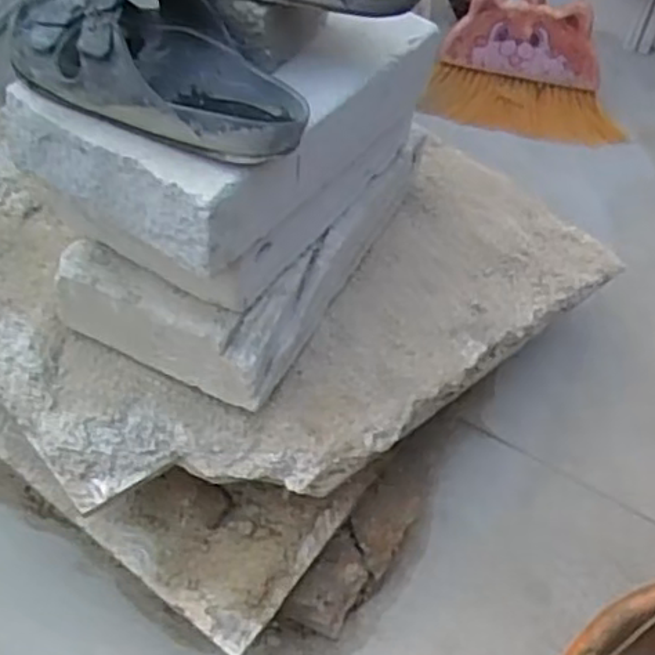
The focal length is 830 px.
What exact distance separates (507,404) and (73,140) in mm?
567

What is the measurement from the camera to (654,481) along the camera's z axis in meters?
0.91

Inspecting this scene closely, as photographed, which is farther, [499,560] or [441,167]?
[441,167]

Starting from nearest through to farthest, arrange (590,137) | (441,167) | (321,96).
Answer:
(321,96), (441,167), (590,137)

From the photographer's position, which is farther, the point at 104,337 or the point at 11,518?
the point at 11,518

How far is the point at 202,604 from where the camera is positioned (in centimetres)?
71.1

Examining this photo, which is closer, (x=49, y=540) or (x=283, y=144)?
(x=283, y=144)

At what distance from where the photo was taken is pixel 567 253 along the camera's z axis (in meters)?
0.86

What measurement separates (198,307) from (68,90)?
0.20m

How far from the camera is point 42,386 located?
68.9 centimetres

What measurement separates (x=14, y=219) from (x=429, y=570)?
0.54m

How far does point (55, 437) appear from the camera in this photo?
67.1 cm

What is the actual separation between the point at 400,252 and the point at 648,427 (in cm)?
34.7

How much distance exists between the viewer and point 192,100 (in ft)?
1.80

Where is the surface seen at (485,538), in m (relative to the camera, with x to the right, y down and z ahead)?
(0.157, 0.208, 0.850)

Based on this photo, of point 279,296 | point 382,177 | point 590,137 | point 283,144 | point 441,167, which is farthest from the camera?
point 590,137

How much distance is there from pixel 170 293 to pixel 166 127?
0.17 m

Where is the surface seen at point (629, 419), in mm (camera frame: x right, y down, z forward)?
(330, 99, 931)

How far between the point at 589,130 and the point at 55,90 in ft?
2.94

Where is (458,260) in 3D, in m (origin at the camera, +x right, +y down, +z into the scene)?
(0.130, -0.068, 0.829)

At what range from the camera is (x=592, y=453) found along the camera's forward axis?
0.91 meters

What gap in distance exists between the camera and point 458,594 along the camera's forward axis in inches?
32.23

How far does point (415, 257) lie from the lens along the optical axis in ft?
2.72
